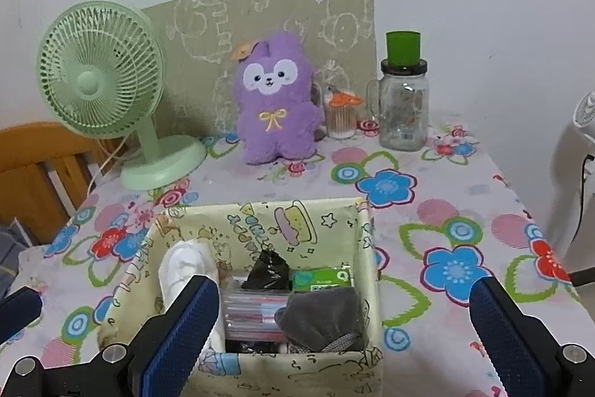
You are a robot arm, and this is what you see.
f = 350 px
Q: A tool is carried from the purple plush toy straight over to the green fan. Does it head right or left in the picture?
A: left
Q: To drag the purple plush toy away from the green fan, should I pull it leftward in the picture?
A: no
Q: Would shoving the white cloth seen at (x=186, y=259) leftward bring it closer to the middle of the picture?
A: no
